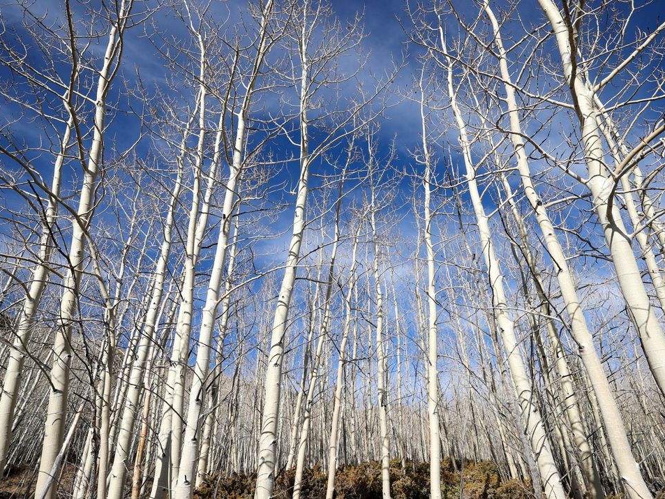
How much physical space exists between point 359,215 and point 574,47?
203 inches

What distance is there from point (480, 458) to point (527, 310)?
53.2ft

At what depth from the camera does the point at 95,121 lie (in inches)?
133

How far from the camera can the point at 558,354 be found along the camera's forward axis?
401 cm

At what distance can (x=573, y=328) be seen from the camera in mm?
2396

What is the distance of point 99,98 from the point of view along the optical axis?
139 inches

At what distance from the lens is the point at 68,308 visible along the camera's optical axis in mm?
3093

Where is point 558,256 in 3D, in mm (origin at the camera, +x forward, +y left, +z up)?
(2595, -1600, -50)

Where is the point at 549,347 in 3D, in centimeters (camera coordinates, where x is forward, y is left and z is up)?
(528, -312, -142)

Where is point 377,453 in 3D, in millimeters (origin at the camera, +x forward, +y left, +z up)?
(15599, -1906, -8478)

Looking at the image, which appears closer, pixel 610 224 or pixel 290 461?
pixel 610 224

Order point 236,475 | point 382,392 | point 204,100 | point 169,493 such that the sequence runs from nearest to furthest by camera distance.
1. point 169,493
2. point 204,100
3. point 382,392
4. point 236,475

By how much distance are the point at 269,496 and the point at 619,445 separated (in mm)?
2248

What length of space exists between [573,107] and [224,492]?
8.64 m

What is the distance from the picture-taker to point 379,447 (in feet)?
49.1

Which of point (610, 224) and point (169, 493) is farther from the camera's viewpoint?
point (169, 493)

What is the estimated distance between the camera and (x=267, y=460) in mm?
2872

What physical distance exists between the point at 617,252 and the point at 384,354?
6818 mm

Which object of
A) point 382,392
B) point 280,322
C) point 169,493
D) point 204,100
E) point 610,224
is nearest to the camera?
point 610,224

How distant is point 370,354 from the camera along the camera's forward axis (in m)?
9.91

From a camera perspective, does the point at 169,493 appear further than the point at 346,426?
No

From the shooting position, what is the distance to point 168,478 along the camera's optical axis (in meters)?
2.67

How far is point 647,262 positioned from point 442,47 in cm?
350
